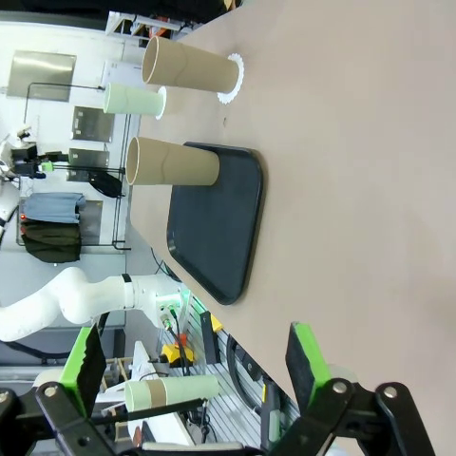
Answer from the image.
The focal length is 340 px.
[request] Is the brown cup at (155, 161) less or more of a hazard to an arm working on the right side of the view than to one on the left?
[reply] Less
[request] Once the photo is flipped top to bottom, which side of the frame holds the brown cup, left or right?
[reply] Left
